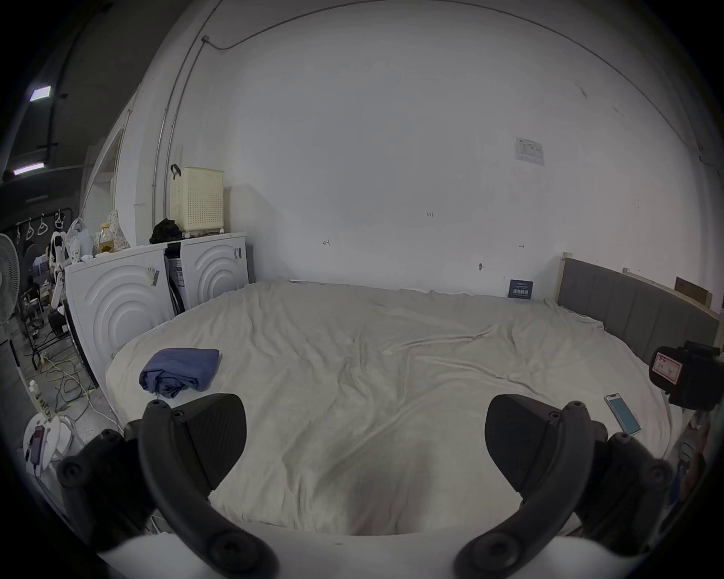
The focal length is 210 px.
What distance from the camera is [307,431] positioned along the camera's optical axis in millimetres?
331

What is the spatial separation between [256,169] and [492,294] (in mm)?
1892

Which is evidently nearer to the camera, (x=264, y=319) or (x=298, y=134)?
(x=264, y=319)

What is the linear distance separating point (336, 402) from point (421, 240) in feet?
3.48

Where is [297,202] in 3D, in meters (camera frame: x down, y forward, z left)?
(-0.596, 1.344, 0.441)

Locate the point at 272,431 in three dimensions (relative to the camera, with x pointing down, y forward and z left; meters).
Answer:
(0.262, 0.319, 0.166)

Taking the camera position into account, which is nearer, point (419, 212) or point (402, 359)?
point (402, 359)

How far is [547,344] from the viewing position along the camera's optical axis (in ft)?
1.88

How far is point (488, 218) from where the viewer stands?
3.602ft

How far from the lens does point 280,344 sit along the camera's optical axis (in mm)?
605

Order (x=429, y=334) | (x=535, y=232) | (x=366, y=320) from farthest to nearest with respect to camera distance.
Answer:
1. (x=535, y=232)
2. (x=366, y=320)
3. (x=429, y=334)

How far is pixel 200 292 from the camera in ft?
3.30

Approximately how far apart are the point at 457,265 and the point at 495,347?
72.0cm

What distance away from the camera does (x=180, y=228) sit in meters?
1.06

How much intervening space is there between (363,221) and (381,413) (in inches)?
44.06

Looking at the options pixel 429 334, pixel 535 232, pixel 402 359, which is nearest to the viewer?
pixel 402 359

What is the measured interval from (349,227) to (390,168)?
445 millimetres

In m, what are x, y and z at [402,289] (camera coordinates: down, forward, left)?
(-0.005, 1.224, -0.232)

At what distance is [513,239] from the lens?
108.7cm

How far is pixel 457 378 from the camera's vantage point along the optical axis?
18.90 inches

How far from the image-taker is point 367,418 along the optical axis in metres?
0.37

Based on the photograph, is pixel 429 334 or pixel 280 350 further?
pixel 429 334

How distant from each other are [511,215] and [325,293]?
1.20 metres
